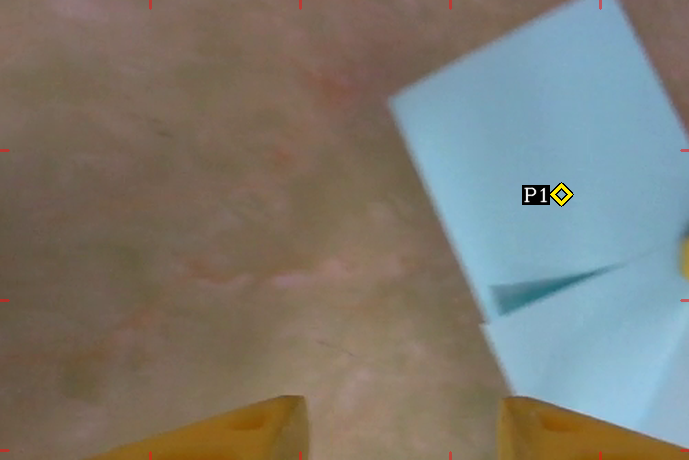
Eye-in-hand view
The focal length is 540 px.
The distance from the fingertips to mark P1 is 13.8 cm.
